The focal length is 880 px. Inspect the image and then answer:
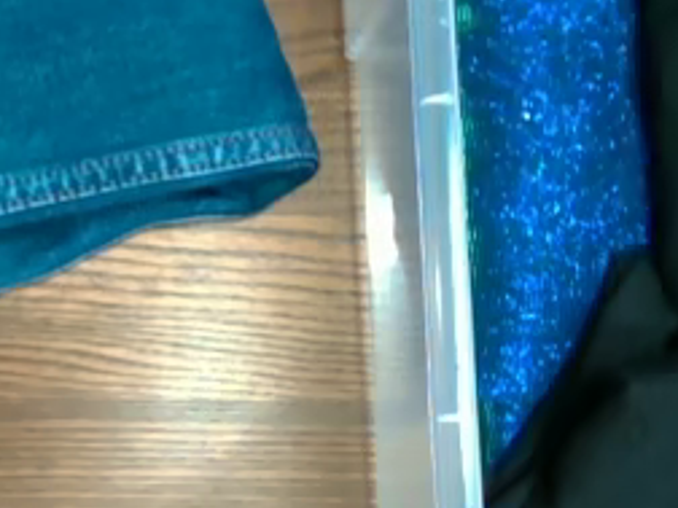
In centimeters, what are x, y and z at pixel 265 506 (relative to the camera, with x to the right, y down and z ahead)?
(-2.9, 9.9, 33.2)

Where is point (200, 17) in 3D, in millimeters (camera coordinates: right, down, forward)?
(-47, -79, 303)

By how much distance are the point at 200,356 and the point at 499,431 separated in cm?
12.0

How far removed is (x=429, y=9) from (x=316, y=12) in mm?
148

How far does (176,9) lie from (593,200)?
0.177 metres

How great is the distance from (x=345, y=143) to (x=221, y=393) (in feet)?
0.374

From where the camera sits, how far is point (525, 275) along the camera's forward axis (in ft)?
1.136

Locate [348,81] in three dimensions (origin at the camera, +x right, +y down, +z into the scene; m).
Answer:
(0.003, -0.070, 0.370)

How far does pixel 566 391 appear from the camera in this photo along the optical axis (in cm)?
34.3

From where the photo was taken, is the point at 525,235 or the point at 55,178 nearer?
the point at 55,178

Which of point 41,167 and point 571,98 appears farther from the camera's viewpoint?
point 571,98

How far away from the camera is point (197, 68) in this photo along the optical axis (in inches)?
11.71

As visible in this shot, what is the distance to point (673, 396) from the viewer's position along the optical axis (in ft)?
1.081

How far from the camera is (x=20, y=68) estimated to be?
0.281m

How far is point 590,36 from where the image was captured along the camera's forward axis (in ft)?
1.212

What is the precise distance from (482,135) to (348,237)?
6.6 cm

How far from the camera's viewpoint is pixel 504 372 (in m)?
0.341

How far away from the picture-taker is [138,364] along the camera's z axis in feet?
1.081

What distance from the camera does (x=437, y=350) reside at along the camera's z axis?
0.218 m

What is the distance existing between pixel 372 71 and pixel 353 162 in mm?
38
